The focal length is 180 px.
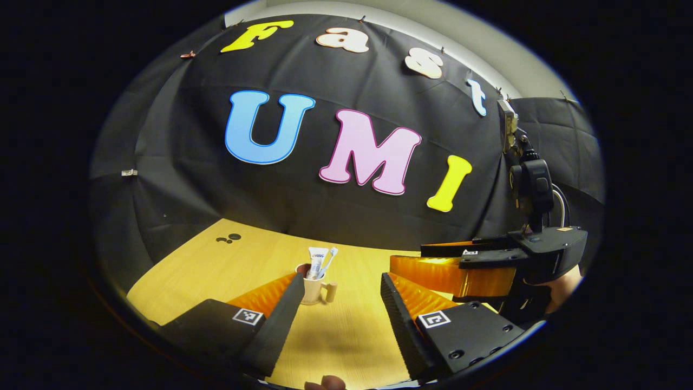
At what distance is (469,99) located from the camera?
57.3 centimetres

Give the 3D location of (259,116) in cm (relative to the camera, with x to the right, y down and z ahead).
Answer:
(-32.2, -34.5, 51.1)

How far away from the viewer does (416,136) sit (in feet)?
2.081

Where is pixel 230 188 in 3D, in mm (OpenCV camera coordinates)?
(-477, -52, 592)

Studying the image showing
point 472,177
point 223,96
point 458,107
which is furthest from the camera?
point 472,177

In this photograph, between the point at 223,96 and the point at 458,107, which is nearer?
the point at 223,96

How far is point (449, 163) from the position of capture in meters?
0.682

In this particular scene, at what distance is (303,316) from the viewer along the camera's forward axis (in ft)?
1.075

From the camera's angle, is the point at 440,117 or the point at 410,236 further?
the point at 410,236

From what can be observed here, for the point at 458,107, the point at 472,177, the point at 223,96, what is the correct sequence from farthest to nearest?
the point at 472,177 → the point at 458,107 → the point at 223,96

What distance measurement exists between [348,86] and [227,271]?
0.830m

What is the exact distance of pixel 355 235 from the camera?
2.514 ft

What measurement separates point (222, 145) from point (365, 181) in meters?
0.592

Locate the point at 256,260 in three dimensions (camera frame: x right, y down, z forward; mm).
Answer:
(-306, 235, 497)

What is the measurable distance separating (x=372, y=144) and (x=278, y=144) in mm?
351

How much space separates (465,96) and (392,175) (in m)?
0.633

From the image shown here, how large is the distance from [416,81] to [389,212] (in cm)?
67.7

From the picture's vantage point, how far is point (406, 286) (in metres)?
0.111

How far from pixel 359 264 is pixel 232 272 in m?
0.475

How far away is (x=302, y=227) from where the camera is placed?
0.730 metres

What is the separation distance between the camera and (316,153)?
0.602m

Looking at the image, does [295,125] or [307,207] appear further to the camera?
[307,207]

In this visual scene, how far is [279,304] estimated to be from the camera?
0.083 metres
